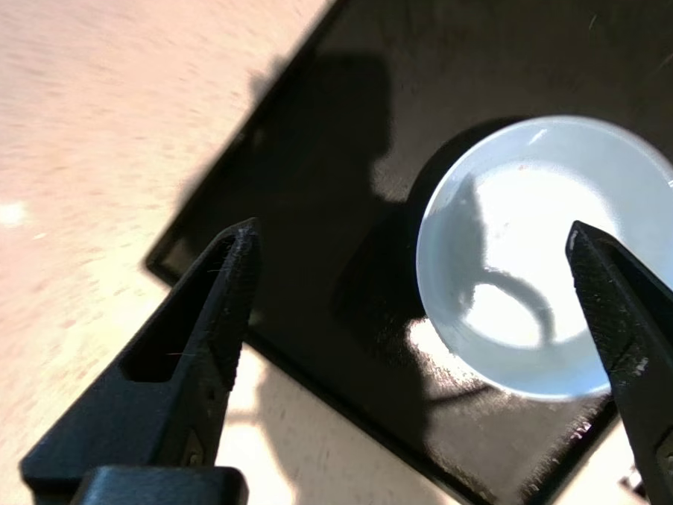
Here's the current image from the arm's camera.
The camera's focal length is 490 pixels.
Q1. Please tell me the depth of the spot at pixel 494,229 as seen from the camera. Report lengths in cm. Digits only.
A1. 25.5

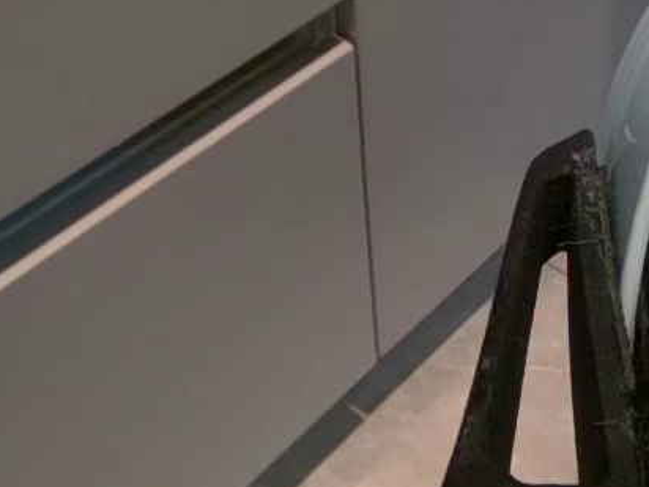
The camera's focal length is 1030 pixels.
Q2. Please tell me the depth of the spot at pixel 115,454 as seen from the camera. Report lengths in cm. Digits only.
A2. 60.6

